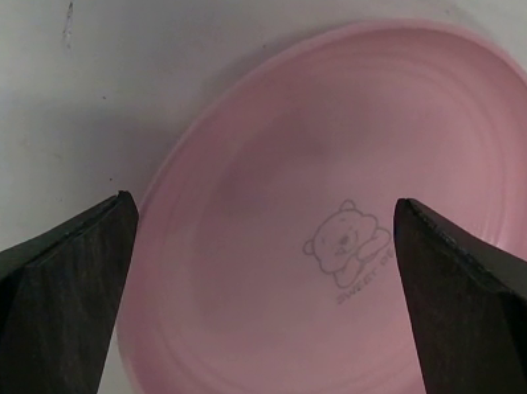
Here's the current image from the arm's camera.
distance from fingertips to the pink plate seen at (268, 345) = 11.0 cm.
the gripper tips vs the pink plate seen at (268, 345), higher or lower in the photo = Higher.
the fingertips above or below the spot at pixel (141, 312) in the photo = Above.
